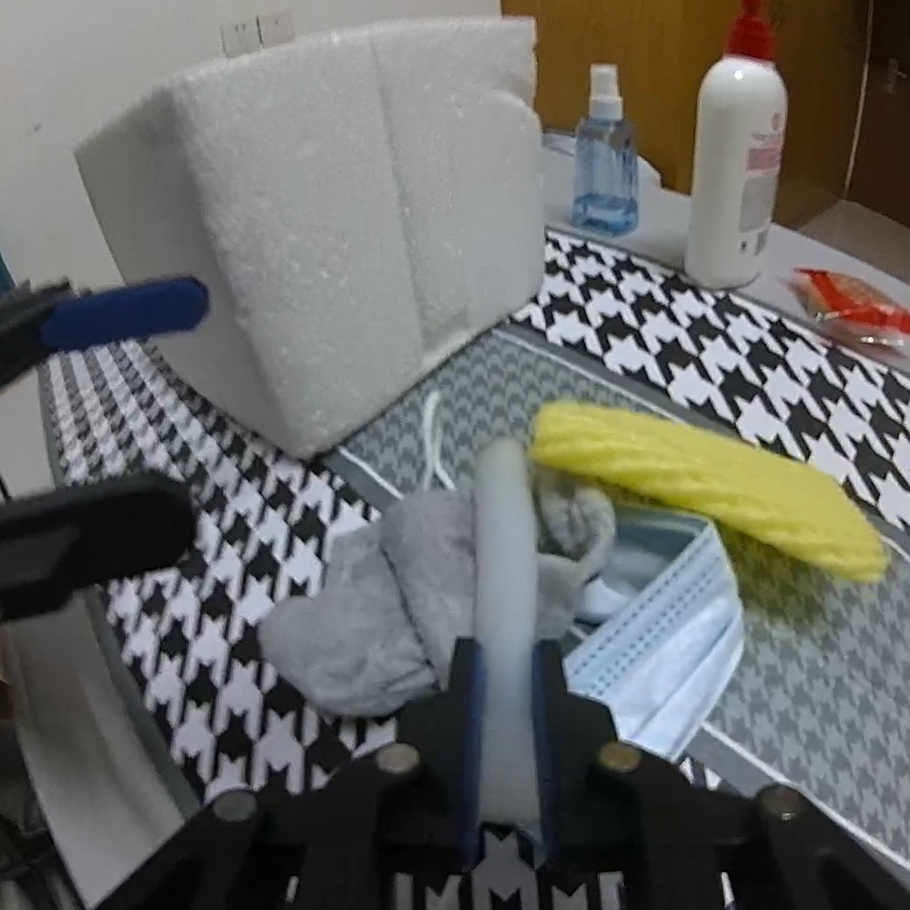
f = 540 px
### Trimming the image upward from its lower edge, which of the pale foam tube or the small spray bottle at pixel [607, 166] is the first to be trimmed off?
the pale foam tube

### A time-of-flight sensor at the camera times light round trips. Which gives the longer round trip: the small spray bottle at pixel [607, 166] or the yellow ribbed sponge?
the small spray bottle

### Moving the small spray bottle at pixel [607, 166] and the yellow ribbed sponge only sideways so that one eclipses the other as seen from the camera, which gets eclipsed, the small spray bottle at pixel [607, 166] or the yellow ribbed sponge?
the small spray bottle

### Tap the yellow ribbed sponge on its right side, camera view. Does the yellow ribbed sponge end up closer or farther, relative to the pale foam tube?
closer

### In a left-right flipped copy of this picture, which side would the yellow ribbed sponge be on relative to the pale foam tube, right or left?
left

